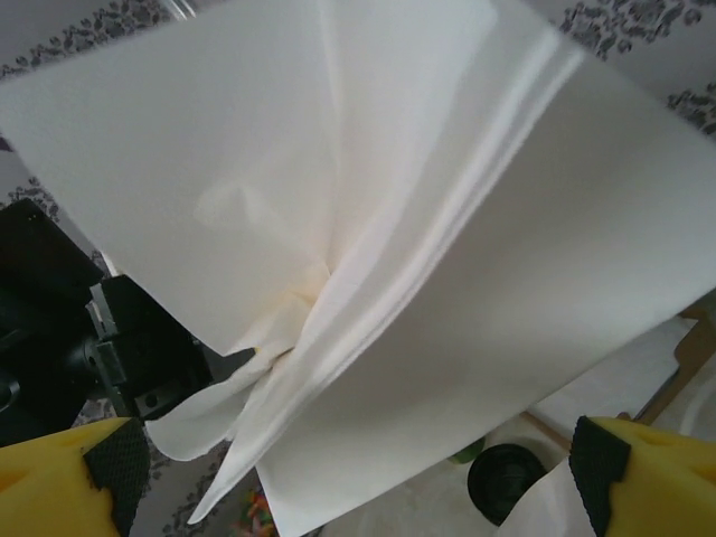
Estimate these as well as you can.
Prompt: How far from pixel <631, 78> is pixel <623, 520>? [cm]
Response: About 54.9 cm.

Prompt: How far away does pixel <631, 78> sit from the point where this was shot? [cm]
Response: Its depth is about 48.5 cm.

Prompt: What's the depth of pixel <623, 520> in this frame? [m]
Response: That's 0.077 m.

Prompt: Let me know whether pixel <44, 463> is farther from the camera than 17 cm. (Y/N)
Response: N.

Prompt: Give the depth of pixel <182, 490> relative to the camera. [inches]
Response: That's 30.4 in.

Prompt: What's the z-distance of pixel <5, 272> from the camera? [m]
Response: About 0.213 m.

